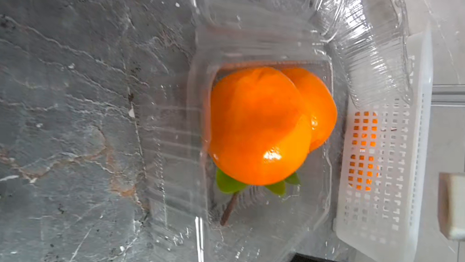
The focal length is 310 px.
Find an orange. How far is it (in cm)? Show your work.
Location: (259, 145)
Endpoints: (211, 125), (310, 125)
Size in pixels = 310 - 211 = 99 px
Real size ≈ 5.5 cm
Depth = focal length * real size / size in pixels = 310 * 5.5 / 99 = 17.2 cm
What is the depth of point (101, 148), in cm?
15.1
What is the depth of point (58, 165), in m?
0.14
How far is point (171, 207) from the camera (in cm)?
19.4
